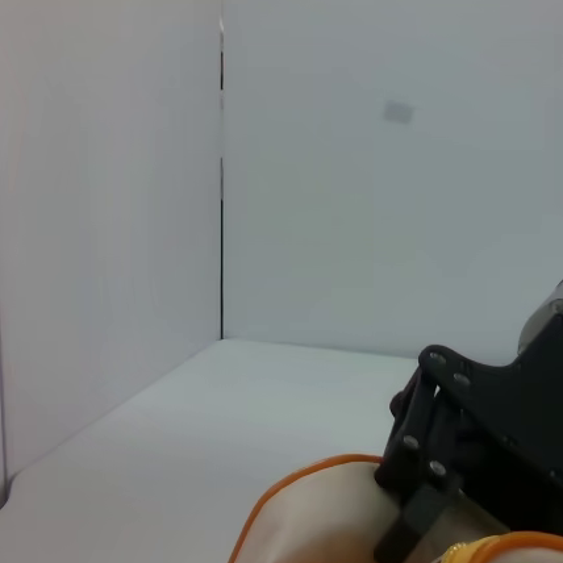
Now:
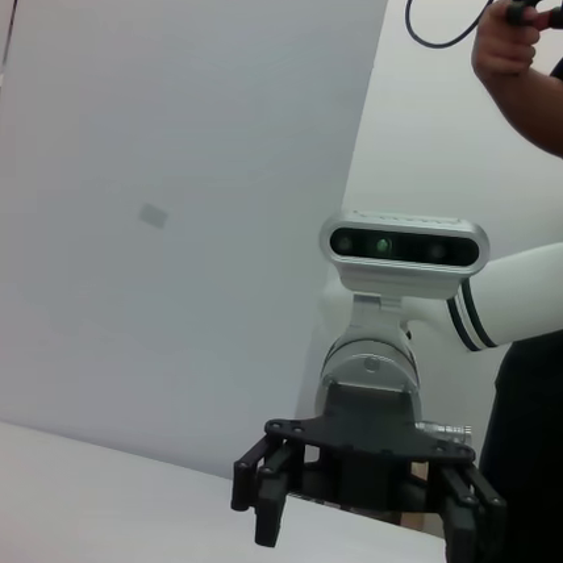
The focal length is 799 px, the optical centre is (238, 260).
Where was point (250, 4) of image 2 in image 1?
out of view
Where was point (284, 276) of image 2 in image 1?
[556, 149]
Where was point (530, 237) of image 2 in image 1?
out of view
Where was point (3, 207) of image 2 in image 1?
[245, 136]
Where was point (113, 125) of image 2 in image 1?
[339, 27]
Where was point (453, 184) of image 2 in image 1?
out of view
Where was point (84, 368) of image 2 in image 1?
[352, 282]
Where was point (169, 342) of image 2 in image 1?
[435, 242]
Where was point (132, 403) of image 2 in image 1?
[407, 309]
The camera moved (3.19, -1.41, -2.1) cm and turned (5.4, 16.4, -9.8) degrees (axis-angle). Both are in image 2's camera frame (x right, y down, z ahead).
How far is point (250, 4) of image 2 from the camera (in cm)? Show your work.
In image 1: out of view, so can't triangulate
Depth ~ 89.2 cm
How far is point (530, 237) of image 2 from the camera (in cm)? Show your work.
In image 1: out of view, so can't triangulate
Depth ~ 189.0 cm
